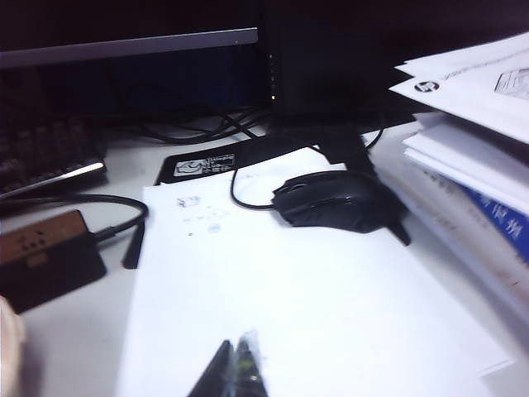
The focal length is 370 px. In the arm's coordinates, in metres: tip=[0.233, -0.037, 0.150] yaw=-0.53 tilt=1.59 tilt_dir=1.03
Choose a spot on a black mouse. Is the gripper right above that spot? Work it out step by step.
Black mouse: pixel (335, 201)
Going straight down, the gripper lands: below the image
Offset right in the image: about 0.055 m
Offset up in the image: about 0.231 m
Image right, in the arm's axes = (cos(yaw), sin(yaw)) = (cos(-0.53), sin(-0.53)) = (0.863, -0.506)
Image up, in the arm's axes = (-sin(yaw), cos(yaw)) = (0.506, 0.863)
Move = offset right * image right + offset up * image up = 0.055 * (0.863, -0.506) + 0.231 * (0.506, 0.863) = (0.164, 0.172) m
New position = tip + move = (0.233, -0.037) + (0.164, 0.172) = (0.397, 0.135) m
Length of the move = sqrt(0.164^2 + 0.172^2) = 0.238 m
Lined up (within 0.02 m)? 0.238 >= 0.02, so no
